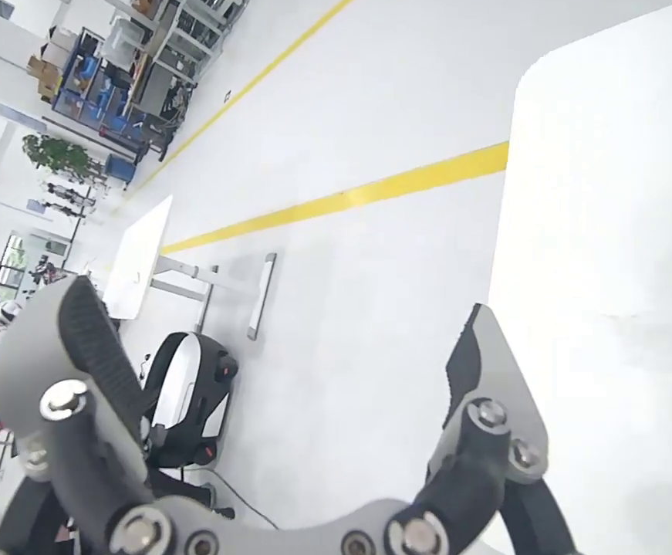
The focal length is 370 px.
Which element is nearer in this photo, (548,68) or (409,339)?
(548,68)

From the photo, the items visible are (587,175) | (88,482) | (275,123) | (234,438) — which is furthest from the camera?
(275,123)

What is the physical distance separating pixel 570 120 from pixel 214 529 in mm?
549

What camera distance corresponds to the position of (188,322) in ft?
8.230

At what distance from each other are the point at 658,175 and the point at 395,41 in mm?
1745

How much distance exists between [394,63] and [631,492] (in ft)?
6.044

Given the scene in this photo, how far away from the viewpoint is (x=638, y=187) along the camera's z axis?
39.3 centimetres

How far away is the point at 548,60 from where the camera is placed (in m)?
0.504

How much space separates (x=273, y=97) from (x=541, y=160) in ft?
8.376

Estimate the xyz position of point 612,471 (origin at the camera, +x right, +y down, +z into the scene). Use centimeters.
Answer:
(24.3, 17.0, 33.6)

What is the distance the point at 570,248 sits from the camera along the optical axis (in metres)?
0.421

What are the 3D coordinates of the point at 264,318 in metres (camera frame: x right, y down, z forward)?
(-0.375, 0.215, 1.913)

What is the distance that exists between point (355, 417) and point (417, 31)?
1.666 meters

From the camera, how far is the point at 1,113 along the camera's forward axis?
15.354 ft

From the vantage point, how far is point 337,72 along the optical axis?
2.101 metres

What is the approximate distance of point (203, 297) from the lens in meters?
2.428

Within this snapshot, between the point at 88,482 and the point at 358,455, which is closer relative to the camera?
the point at 88,482

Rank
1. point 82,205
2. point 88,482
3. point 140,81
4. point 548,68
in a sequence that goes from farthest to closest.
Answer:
point 82,205, point 140,81, point 548,68, point 88,482

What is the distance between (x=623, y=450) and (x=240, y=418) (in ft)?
5.605

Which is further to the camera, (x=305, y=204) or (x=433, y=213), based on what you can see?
(x=305, y=204)

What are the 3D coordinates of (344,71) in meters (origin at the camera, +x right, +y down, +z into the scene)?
(0.047, -1.124, 2.046)

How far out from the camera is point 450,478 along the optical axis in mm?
74

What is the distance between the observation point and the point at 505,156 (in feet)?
4.008
